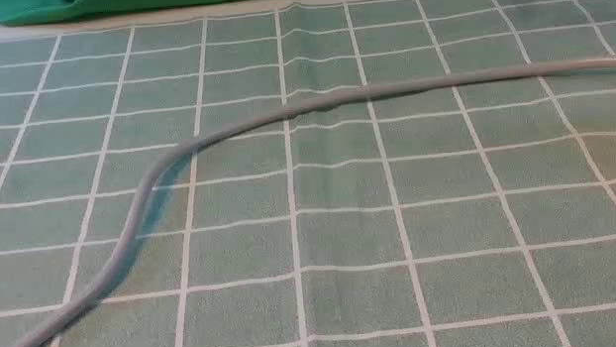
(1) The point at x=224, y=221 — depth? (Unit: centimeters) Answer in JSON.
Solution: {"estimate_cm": 41.8}
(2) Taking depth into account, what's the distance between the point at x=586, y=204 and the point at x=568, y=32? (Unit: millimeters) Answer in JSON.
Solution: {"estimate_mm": 177}
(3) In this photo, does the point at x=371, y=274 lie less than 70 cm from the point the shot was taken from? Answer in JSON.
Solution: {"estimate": true}
